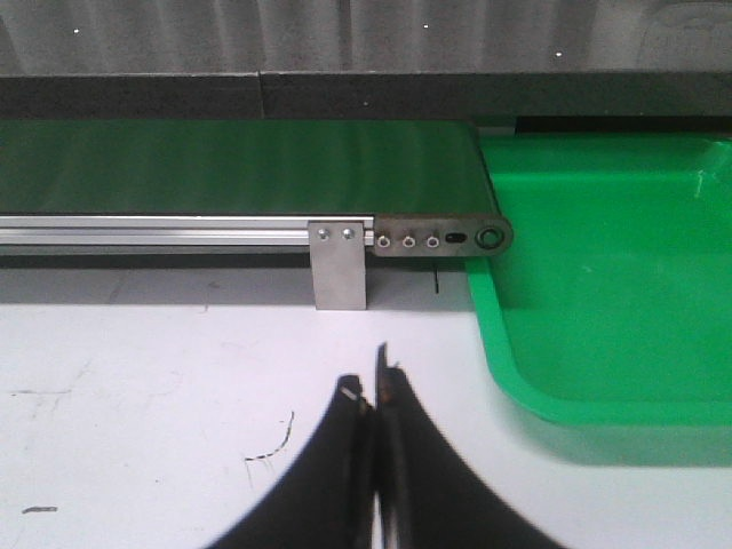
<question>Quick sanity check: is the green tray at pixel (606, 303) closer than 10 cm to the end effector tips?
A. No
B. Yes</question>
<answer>A.</answer>
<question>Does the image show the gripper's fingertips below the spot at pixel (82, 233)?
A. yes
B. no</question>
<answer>A.</answer>
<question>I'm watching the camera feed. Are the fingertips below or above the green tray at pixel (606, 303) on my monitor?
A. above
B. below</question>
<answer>B.</answer>
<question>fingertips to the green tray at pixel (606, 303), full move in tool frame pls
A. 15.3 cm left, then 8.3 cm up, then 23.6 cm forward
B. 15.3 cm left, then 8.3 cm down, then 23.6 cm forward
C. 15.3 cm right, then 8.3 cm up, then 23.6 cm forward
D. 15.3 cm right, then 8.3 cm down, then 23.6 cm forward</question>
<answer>D.</answer>
